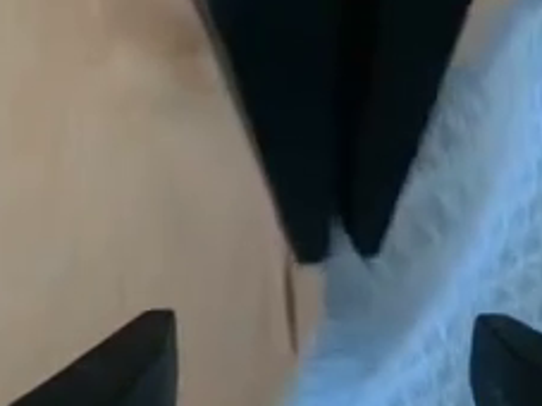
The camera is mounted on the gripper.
**How far back from the lens is the surface at (306, 39)?
[A] 2.5 inches
[B] 3.7 inches
[C] 1.2 inches
[D] 1.7 inches**
B

**Let me check the distance from the surface at (297, 77) to the surface at (428, 373).
[A] 7.9 inches
[B] 1.0 inches
[C] 4.0 inches
[D] 2.0 inches**
C

**The surface at (428, 373) is how far from the camera?
[A] 6.9 inches
[B] 3.3 inches
[C] 14.5 inches**
A

**Camera-to-surface at (120, 364) range?
[A] 3.4 inches
[B] 4.8 inches**
A

**Less than 3 inches from the camera: is that where the surface at (376, 72) is?
[A] Yes
[B] No**
B

**Give an estimate of the distance between the surface at (306, 39) and the surface at (120, 364).
[A] 3.2 inches
[B] 1.7 inches**
B

**Work out how far the surface at (170, 197) is from the camera's viewpoint.
[A] 8.5 inches
[B] 5.4 inches**
A

**Which has the lower depth value, the surface at (297, 77) or the surface at (196, 390)?
[A] the surface at (196, 390)
[B] the surface at (297, 77)**
B

